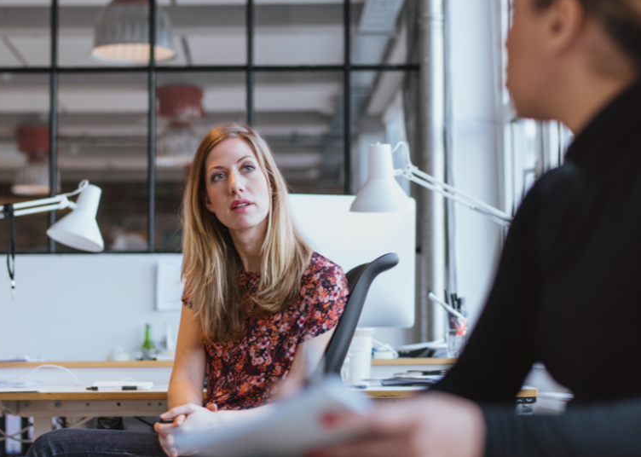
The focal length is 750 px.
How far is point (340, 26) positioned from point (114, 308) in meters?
2.68

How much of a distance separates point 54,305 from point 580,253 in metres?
4.83

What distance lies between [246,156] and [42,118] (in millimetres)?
3930

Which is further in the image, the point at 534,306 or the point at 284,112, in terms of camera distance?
the point at 284,112

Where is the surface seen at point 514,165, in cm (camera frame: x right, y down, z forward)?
(135, -43, 521)

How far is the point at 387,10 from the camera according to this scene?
577 centimetres

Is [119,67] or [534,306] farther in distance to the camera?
[119,67]

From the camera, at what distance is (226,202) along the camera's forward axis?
7.38 feet

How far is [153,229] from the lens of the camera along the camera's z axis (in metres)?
5.43

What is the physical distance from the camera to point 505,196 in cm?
520

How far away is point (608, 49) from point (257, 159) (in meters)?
1.53

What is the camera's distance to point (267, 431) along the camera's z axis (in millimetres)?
596

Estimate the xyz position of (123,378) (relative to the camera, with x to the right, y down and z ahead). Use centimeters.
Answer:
(-81, 61, 303)

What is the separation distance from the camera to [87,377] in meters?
3.19

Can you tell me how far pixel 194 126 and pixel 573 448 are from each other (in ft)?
17.2

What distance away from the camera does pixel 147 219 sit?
5467 mm

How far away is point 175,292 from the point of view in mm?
5114

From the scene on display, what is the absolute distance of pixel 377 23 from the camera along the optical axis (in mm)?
5752

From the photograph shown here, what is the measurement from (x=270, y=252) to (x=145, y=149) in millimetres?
3678

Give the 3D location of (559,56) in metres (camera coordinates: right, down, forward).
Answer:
(0.30, -0.21, 0.94)

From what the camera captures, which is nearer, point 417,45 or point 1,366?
point 1,366

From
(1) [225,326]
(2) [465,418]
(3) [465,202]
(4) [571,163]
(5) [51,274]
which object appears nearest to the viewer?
(2) [465,418]

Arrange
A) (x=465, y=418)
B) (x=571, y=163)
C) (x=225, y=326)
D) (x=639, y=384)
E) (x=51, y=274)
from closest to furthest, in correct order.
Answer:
(x=465, y=418), (x=639, y=384), (x=571, y=163), (x=225, y=326), (x=51, y=274)
